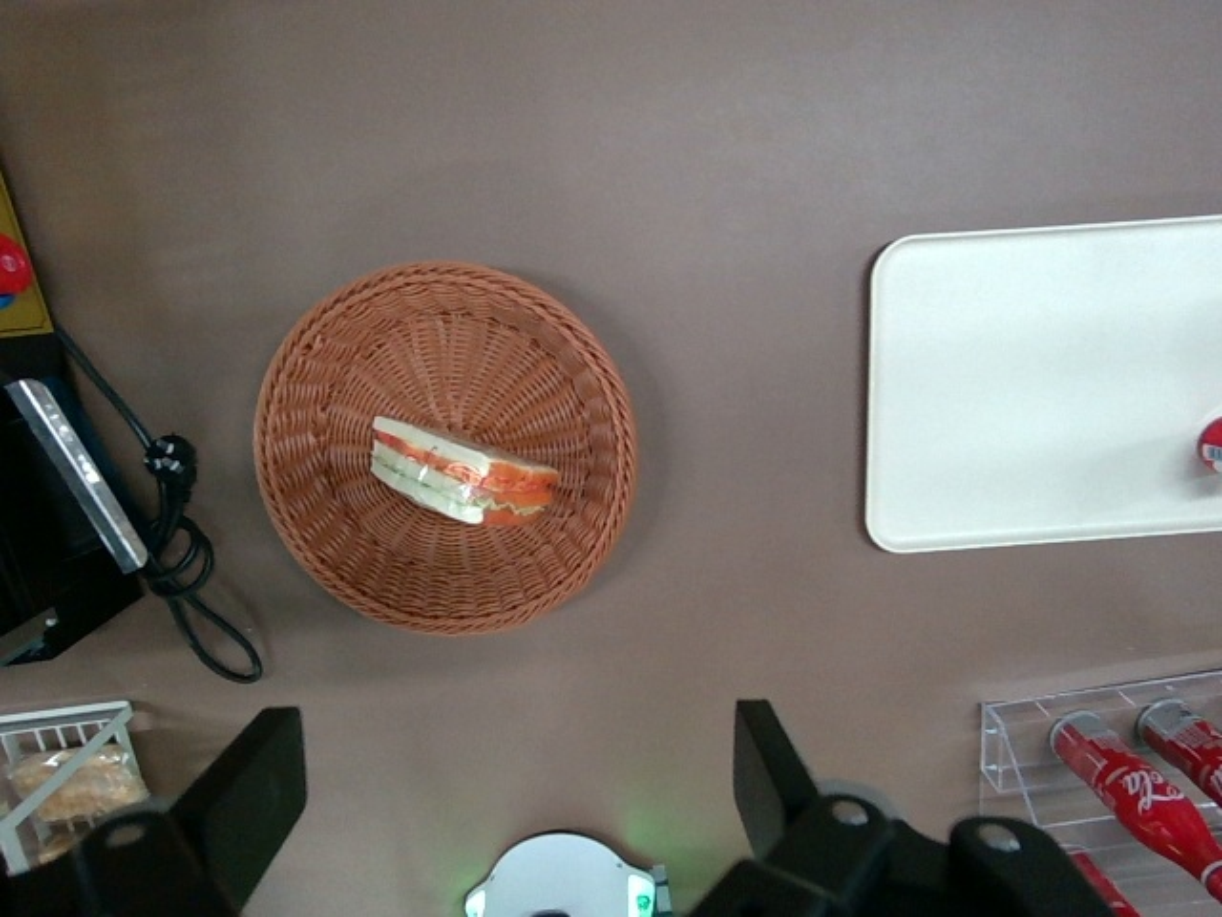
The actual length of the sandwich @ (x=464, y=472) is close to 14.4 cm.
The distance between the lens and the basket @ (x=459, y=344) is 59.0 cm.
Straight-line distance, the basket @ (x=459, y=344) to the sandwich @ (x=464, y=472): 13.1 cm.
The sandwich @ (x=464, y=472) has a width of 5.3 cm.
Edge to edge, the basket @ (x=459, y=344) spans 29.1 cm.
